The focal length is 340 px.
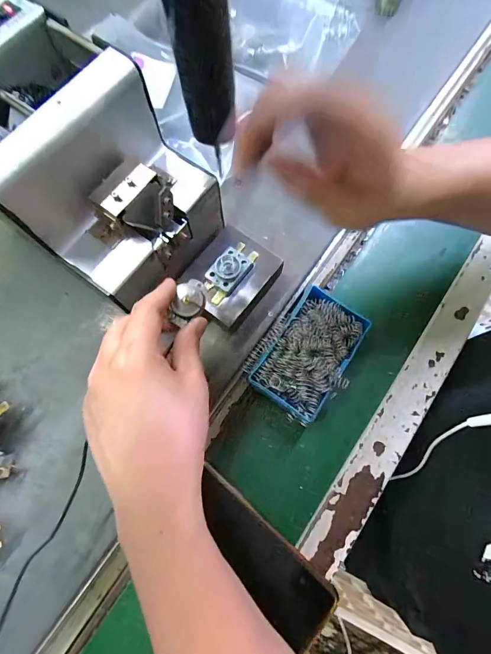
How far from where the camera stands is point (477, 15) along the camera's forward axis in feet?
1.649

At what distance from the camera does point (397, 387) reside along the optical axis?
336 millimetres

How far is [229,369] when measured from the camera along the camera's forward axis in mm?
315

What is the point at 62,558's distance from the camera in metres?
0.272

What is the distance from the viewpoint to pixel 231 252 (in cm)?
30.4

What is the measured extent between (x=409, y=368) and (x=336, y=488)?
13.7 centimetres

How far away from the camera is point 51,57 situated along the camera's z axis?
0.250 meters

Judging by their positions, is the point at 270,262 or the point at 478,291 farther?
the point at 478,291

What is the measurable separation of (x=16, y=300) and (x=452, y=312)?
0.444 metres

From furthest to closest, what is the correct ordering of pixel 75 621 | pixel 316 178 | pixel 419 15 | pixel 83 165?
1. pixel 419 15
2. pixel 75 621
3. pixel 83 165
4. pixel 316 178

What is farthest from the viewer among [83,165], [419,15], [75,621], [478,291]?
[419,15]

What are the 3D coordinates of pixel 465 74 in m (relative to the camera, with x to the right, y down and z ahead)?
(0.301, -0.345, 0.465)

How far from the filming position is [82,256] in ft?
0.863

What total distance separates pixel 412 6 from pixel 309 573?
0.693 m

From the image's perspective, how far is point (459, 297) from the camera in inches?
14.21

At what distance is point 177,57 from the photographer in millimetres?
200

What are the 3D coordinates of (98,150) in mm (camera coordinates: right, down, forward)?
(-101, -121, 234)

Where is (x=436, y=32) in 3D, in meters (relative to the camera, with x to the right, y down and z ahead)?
(0.293, -0.451, 0.522)

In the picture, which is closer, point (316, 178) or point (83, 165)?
point (316, 178)

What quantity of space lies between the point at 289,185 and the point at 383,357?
0.279 meters

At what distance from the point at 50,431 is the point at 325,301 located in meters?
0.275

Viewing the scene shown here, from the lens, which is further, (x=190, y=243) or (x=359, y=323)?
(x=359, y=323)

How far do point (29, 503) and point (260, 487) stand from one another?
0.195 m
